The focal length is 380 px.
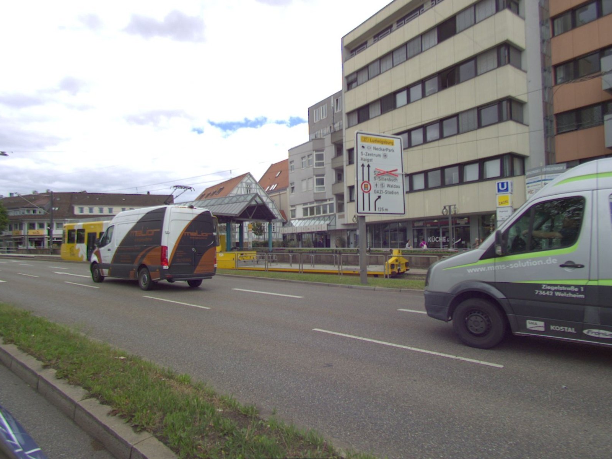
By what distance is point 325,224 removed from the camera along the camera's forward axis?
44392mm

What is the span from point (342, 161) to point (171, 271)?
32976 mm

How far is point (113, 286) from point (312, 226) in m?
34.6

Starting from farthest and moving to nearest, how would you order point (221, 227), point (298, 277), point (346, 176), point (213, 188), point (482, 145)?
point (213, 188), point (346, 176), point (482, 145), point (298, 277), point (221, 227)

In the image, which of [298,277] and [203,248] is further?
[298,277]

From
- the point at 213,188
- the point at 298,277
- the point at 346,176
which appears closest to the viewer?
the point at 298,277

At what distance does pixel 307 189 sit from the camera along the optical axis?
1883 inches

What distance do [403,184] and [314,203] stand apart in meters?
32.6

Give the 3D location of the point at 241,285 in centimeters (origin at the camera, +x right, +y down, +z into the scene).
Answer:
(-242, 203, 1420)

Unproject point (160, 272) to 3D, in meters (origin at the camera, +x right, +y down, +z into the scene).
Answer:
(-4.28, 1.22, 11.17)

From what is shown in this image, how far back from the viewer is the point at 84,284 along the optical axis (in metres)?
14.4

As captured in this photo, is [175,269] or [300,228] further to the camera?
[300,228]

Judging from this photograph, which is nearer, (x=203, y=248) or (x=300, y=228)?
(x=203, y=248)

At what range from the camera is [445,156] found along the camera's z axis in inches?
1188

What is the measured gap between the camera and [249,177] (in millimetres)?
57347

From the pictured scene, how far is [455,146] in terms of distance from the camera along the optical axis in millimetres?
29491

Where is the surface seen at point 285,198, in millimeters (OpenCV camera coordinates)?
(-3403, -4937, 62404)

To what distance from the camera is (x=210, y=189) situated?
69.6 meters

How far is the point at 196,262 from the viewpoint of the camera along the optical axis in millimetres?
10836

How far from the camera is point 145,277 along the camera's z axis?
11.7 meters

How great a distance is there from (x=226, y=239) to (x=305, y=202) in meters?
36.6

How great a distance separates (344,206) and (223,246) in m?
29.3

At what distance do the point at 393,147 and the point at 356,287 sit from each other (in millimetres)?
5770
